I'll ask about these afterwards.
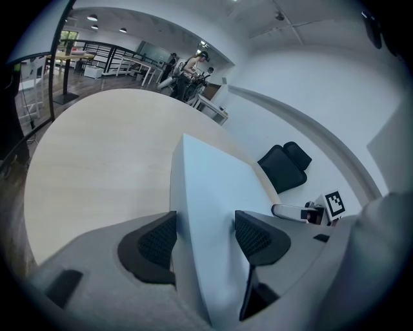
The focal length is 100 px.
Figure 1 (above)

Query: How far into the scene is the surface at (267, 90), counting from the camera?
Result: 122 cm
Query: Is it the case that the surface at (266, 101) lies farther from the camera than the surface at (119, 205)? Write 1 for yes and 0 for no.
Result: 1
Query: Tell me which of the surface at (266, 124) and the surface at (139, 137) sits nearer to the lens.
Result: The surface at (139, 137)
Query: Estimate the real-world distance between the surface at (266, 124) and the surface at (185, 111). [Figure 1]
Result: 134 cm
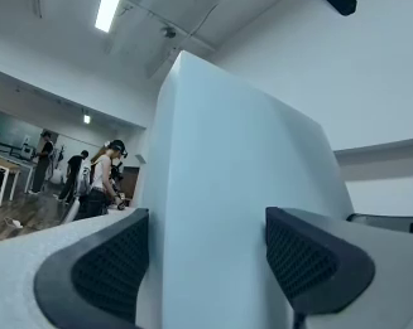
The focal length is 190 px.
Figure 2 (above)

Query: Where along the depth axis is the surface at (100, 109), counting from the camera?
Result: 294 cm
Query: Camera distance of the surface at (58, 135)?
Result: 499 cm
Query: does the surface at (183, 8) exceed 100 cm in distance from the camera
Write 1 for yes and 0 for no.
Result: 1
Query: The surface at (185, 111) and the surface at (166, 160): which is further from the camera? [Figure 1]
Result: The surface at (185, 111)
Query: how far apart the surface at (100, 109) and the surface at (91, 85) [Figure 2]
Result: 46 cm
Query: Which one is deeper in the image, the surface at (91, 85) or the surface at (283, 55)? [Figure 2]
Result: The surface at (91, 85)
